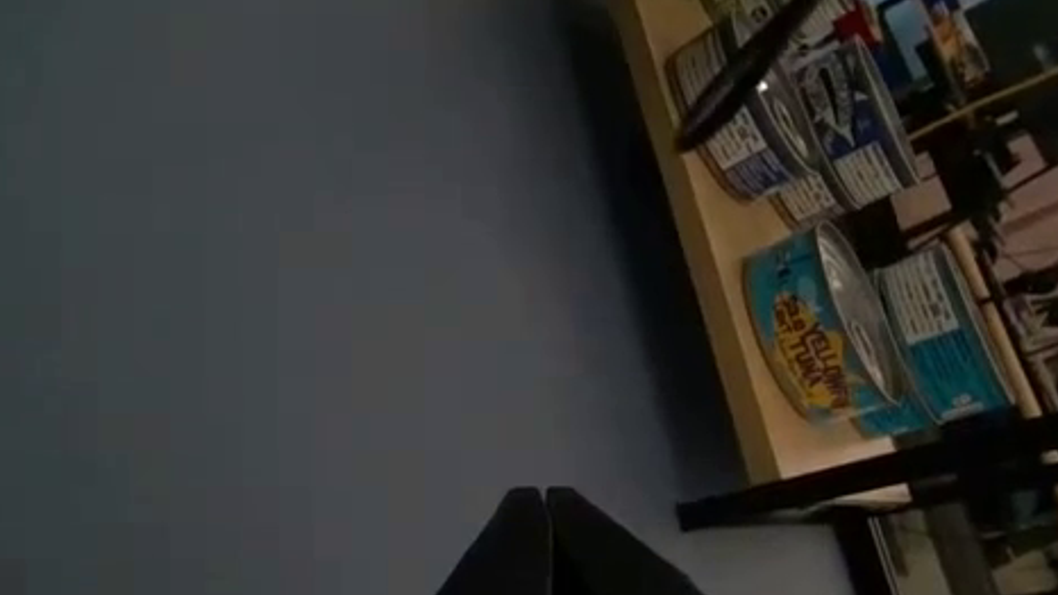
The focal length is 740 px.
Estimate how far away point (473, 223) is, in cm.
26.1
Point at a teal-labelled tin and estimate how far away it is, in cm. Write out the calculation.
Pixel: (956, 384)
Endpoints: (918, 253), (965, 417)
Size in the image = √((965 - 918)² + (417 - 253)²) = 171 px
True size ≈ 8.2 cm
Depth = focal length × true size / size in the image = 740 × 8.2 / 171 = 35.5 cm
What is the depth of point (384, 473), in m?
0.19
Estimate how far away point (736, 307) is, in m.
0.30
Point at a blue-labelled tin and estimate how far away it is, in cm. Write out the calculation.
Pixel: (827, 341)
Endpoints: (789, 240), (853, 417)
Size in the image = √((853 - 789)² + (417 - 240)²) = 188 px
True size ≈ 7.9 cm
Depth = focal length × true size / size in the image = 740 × 7.9 / 188 = 31.1 cm
